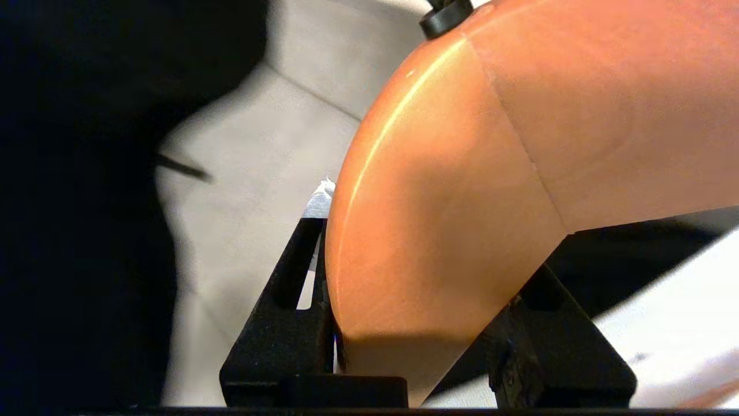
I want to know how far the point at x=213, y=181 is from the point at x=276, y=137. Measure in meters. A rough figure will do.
0.24 metres
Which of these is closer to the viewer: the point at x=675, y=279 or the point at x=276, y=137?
The point at x=675, y=279
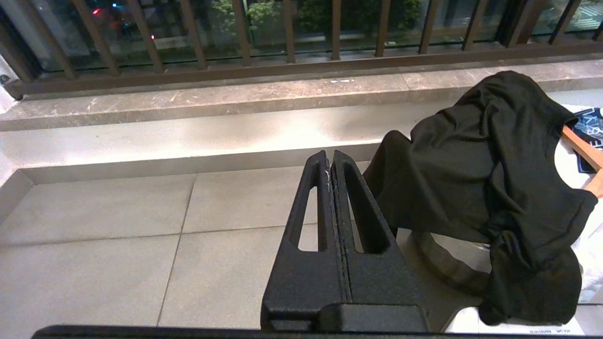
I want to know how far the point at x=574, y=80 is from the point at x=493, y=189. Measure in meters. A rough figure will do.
0.62 metres
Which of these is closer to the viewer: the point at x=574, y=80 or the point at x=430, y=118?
The point at x=430, y=118
